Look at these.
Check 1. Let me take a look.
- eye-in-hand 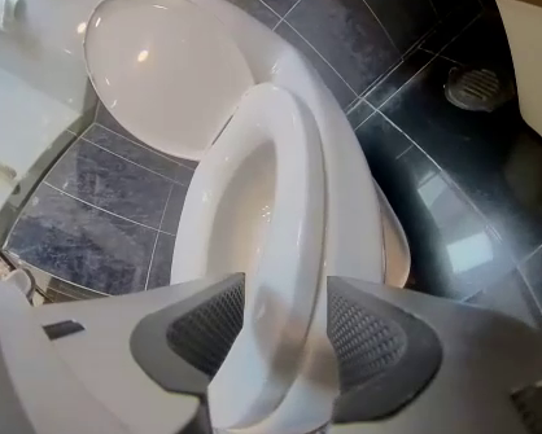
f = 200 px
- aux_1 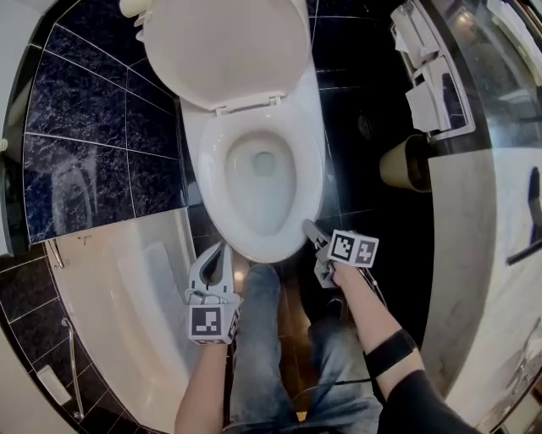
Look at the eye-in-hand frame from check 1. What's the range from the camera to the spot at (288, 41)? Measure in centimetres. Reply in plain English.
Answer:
44.1 cm or so.
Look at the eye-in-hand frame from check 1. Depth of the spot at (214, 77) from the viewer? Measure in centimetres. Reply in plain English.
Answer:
The camera is 32.2 cm from the spot at (214, 77).
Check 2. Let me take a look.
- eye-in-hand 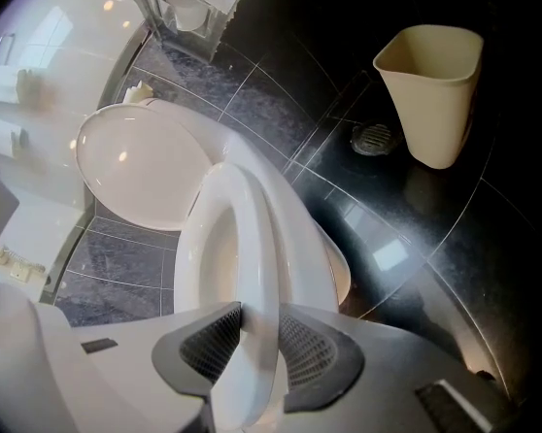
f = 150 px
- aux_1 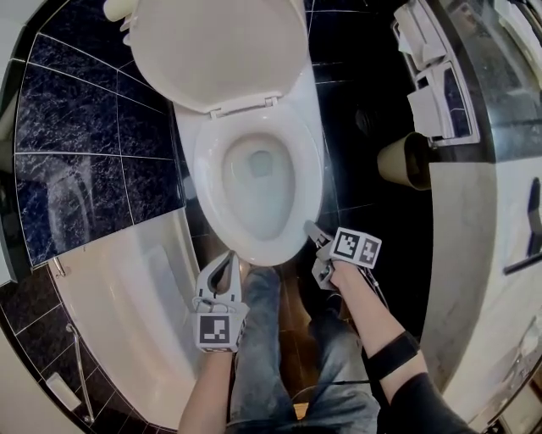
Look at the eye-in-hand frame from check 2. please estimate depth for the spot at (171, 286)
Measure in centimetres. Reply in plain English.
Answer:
Close to 51.8 cm.
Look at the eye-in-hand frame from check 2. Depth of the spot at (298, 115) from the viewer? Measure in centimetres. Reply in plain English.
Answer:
62.0 cm or so.
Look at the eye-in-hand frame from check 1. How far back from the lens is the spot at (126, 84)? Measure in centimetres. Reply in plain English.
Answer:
The spot at (126, 84) sits about 34.1 cm away.
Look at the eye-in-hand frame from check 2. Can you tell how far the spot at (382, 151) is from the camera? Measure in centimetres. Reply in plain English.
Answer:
The spot at (382, 151) sits about 43.2 cm away.
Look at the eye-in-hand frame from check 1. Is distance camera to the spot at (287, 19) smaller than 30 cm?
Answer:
no
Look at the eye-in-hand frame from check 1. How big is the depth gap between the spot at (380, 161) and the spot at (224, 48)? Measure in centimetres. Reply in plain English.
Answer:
The gap is 22.6 cm.
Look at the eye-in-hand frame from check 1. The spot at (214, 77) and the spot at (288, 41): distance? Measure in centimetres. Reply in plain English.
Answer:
I'd say 32.4 cm.
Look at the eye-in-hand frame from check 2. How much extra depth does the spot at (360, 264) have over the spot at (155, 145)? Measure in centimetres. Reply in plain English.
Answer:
By about 10.5 cm.
